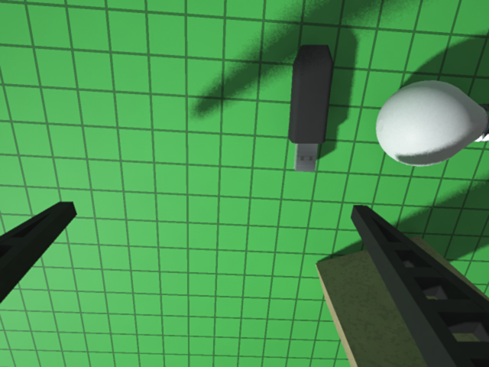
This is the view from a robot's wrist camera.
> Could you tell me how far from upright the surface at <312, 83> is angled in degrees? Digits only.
90
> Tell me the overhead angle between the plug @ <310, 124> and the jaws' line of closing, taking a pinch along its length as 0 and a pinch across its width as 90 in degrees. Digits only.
90
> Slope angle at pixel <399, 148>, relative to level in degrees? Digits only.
59
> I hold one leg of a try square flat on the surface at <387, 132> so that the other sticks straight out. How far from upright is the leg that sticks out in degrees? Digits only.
74
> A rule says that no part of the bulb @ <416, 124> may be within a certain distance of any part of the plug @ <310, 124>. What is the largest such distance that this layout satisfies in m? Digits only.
0.019
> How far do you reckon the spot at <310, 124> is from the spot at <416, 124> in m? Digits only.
0.035
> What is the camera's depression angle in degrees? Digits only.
69
